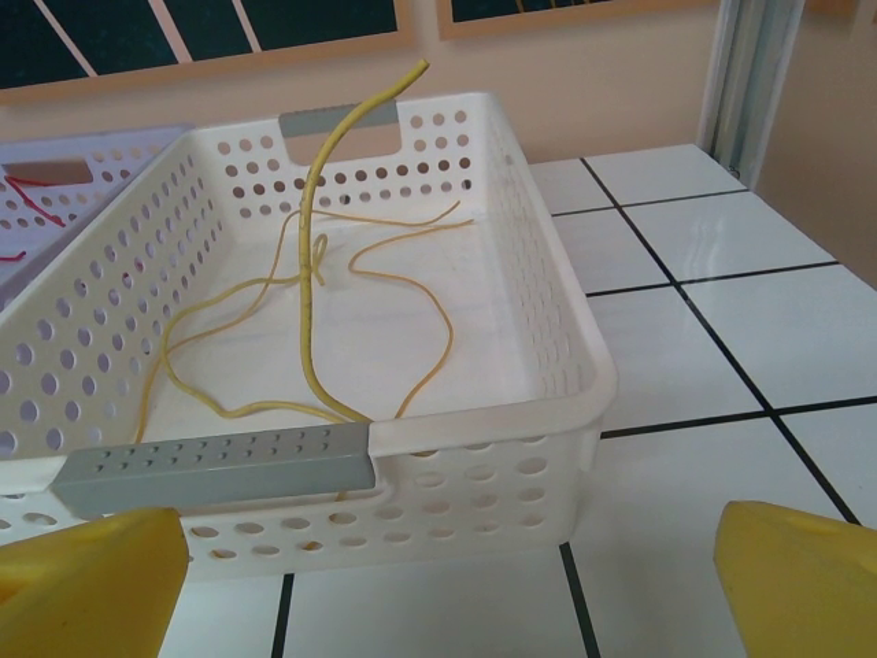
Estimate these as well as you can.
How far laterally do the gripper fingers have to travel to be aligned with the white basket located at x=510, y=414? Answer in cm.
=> 1.5 cm to the right
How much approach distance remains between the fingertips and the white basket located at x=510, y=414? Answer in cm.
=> 4.2 cm
